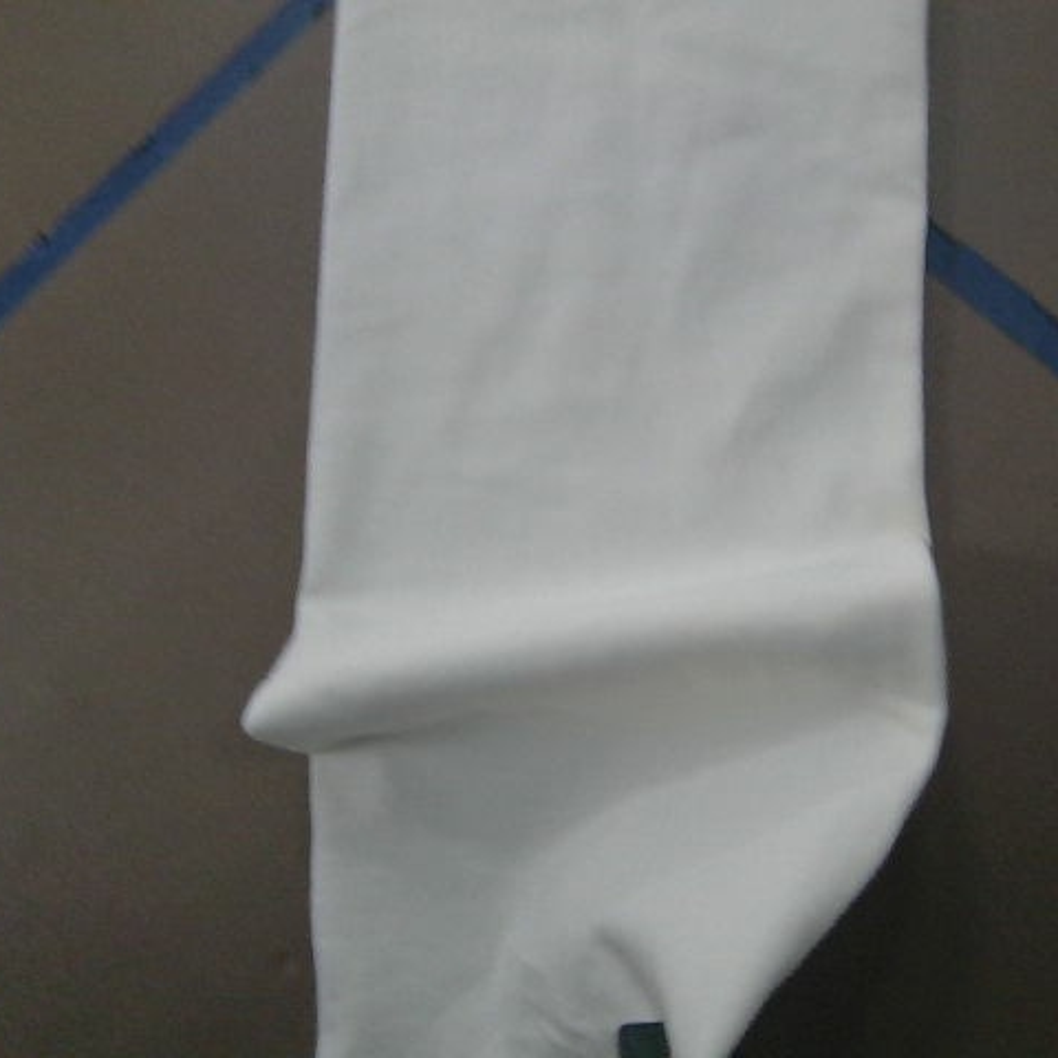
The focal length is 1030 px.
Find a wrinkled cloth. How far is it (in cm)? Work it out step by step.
Pixel: (607, 677)
Edges: (305, 529), (924, 529)
Apparent size = 924 - 305 = 619 px
Real size ≈ 12.5 cm
Depth = focal length × real size / apparent size = 1030 × 12.5 / 619 = 20.8 cm
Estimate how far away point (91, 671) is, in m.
0.22
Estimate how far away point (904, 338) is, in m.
0.21
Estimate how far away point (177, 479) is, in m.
0.23
